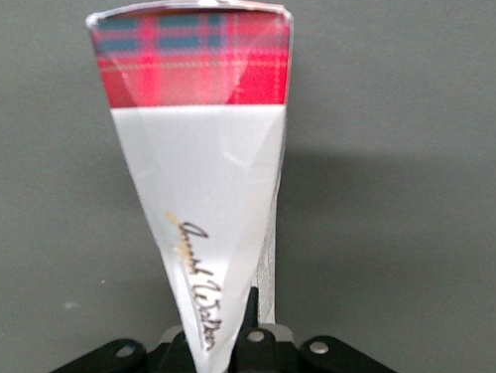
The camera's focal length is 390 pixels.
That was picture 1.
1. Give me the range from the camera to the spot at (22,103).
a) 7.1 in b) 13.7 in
a
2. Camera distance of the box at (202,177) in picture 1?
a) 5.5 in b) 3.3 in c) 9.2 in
b
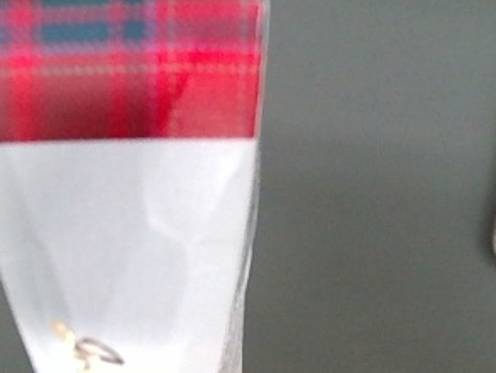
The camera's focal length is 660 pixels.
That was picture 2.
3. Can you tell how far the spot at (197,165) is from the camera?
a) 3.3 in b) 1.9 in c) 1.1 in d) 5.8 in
a
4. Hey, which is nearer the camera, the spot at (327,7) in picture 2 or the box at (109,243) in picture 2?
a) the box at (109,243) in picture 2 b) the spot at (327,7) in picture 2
a
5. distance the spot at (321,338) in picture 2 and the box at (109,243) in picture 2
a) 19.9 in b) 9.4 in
a
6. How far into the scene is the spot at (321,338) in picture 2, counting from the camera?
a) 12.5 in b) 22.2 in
b
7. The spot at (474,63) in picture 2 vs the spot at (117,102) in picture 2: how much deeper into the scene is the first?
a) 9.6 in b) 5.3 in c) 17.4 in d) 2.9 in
c
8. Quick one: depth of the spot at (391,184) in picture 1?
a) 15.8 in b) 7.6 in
b
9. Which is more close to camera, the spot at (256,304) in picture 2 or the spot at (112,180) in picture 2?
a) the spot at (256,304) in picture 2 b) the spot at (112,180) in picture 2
b
